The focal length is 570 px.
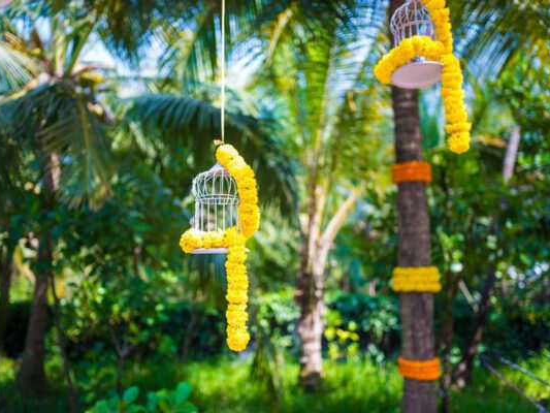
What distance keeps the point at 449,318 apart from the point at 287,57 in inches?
125

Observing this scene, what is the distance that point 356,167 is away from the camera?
7.26 meters

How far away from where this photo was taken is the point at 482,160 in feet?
25.2

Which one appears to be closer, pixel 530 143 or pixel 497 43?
pixel 497 43

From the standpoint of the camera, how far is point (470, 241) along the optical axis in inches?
219

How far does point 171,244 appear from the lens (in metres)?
4.94

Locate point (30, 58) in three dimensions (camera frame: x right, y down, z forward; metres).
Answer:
(-2.52, -1.53, 5.88)

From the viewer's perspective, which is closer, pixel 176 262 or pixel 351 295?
pixel 176 262

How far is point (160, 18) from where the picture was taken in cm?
495

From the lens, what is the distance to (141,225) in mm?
4379

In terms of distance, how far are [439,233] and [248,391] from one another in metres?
2.84

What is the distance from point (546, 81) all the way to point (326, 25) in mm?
1939

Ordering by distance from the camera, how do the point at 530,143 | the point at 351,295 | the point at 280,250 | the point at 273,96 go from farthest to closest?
the point at 280,250 > the point at 351,295 > the point at 273,96 > the point at 530,143

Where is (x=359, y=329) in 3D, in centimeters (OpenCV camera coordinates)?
(128, 187, 872)

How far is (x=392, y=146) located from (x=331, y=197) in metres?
1.19

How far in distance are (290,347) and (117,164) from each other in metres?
5.22

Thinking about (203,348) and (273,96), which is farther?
(203,348)

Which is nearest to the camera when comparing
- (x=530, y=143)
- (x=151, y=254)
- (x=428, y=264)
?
(x=428, y=264)

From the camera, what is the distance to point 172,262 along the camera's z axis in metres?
4.76

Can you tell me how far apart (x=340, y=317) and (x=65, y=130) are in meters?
5.25

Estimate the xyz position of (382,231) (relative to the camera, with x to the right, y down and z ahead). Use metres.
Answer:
(1.10, 0.26, 5.91)

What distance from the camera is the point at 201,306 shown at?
26.5 feet

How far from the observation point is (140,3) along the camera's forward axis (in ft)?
14.3
